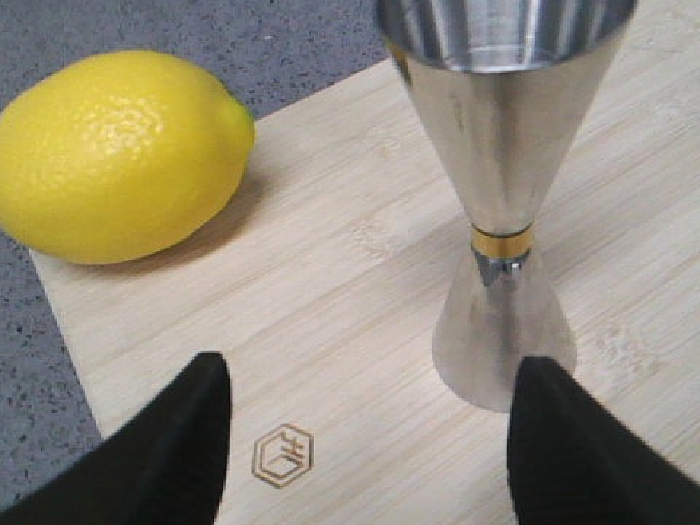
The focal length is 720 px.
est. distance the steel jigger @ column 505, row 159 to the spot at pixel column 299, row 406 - 11 cm
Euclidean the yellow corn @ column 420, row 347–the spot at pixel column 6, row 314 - Not in the image
